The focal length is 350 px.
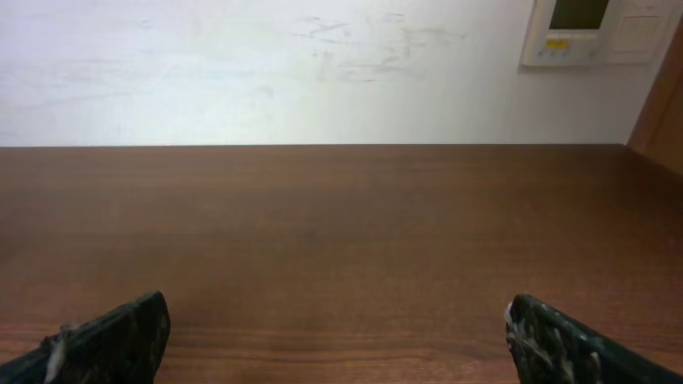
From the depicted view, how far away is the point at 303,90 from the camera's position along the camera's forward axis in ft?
1.878

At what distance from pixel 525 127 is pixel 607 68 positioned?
0.151 m

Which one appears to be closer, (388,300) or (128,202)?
(388,300)

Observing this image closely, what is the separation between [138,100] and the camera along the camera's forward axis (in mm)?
572

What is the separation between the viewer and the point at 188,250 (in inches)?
14.73

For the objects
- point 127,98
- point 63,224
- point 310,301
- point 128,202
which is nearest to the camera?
point 310,301

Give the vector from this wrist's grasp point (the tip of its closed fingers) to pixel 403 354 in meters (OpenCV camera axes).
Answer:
(0.051, 0.093, 0.174)

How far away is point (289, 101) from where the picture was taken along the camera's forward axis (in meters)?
0.582

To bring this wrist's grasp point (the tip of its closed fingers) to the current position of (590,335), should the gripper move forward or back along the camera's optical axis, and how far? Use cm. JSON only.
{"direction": "back", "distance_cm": 2.6}

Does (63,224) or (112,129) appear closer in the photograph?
(63,224)

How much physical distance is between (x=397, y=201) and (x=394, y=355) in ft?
0.749

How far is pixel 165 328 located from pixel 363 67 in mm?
527

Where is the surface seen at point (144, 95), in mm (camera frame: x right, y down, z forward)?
(-320, -157, 569)

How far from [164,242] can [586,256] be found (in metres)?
0.461

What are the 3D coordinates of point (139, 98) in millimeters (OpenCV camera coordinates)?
(-331, -153, 571)

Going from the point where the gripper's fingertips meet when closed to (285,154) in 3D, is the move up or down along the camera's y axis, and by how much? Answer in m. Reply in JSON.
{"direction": "up", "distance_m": 0.097}

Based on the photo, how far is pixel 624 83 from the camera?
58.3 cm

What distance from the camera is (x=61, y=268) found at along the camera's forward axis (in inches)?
13.73

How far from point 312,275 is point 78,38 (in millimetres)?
520

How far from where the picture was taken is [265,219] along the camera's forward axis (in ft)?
1.393

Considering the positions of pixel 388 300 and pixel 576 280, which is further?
pixel 576 280

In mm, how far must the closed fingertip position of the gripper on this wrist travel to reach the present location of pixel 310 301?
231

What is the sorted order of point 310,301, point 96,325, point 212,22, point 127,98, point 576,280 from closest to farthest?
point 96,325, point 310,301, point 576,280, point 212,22, point 127,98

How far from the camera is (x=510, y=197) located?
473 mm

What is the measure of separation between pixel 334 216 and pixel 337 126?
0.226 meters

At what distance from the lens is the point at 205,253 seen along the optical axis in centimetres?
37.1

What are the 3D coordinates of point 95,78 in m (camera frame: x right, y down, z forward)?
(-0.392, -0.181, 0.553)
